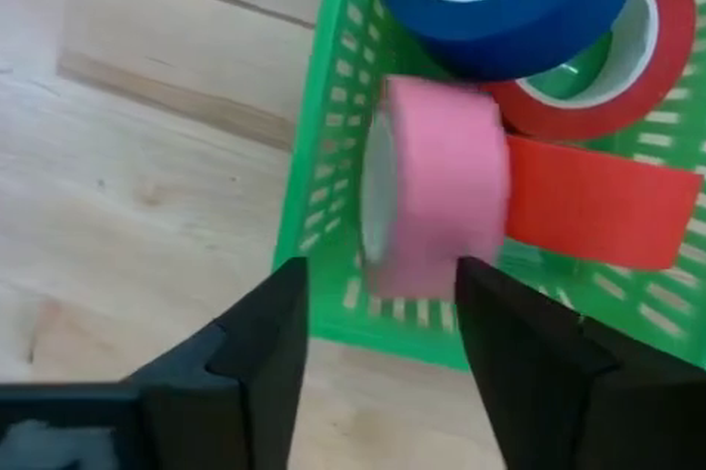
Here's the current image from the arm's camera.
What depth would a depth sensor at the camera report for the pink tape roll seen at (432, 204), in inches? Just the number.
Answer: 4.4
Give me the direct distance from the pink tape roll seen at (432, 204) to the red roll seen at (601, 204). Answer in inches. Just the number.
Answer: 1.5
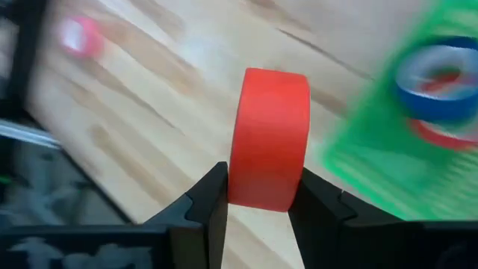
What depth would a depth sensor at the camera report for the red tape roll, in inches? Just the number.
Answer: 3.2
